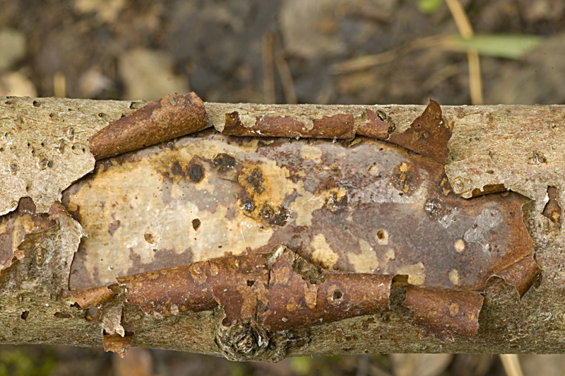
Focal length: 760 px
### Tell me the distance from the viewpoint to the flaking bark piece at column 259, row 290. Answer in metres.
0.121 metres

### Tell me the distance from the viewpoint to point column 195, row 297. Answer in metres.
0.122 metres

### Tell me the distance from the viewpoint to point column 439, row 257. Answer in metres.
0.124 metres

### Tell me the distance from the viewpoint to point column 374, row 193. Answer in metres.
0.125 metres

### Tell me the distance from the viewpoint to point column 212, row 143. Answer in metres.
0.128 metres

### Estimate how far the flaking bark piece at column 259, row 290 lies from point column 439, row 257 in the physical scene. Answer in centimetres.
3.0 centimetres

